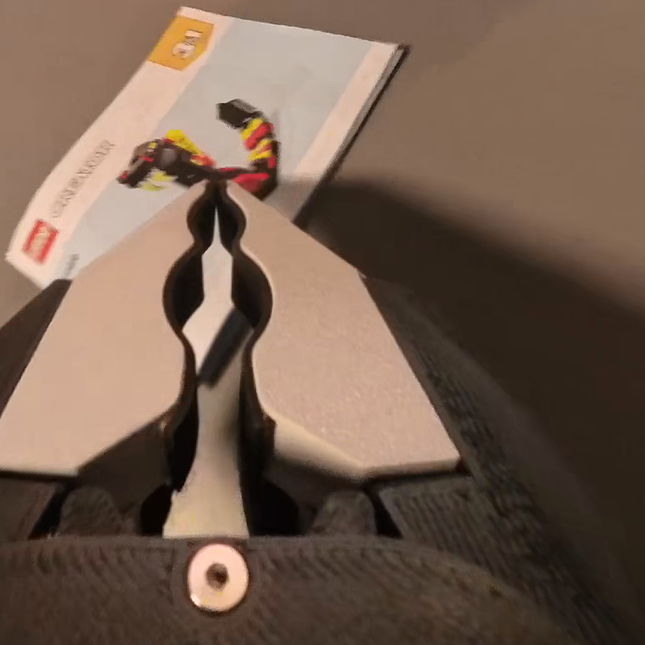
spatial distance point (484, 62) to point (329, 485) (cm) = 14.4
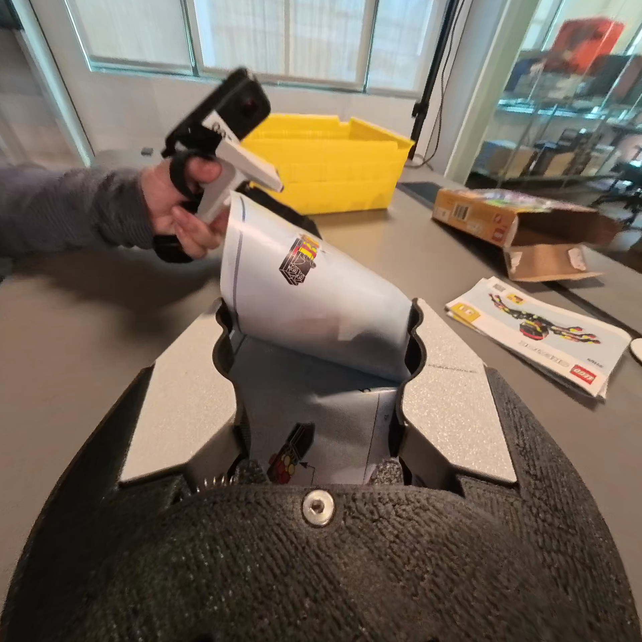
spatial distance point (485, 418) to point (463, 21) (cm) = 396.0
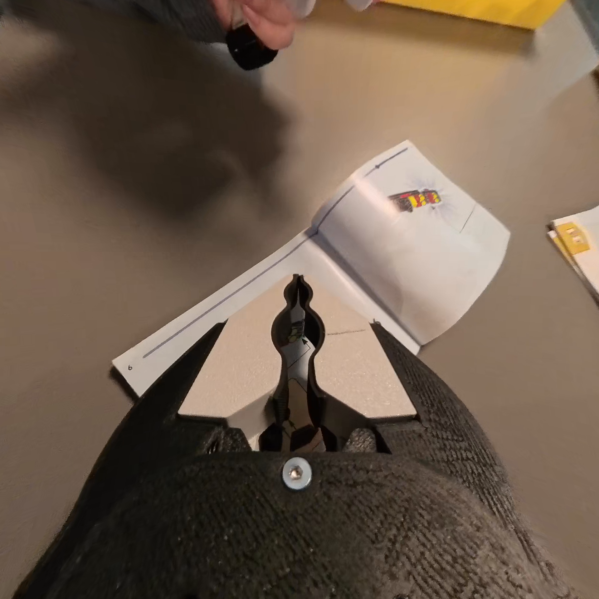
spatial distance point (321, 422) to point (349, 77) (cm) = 27.4
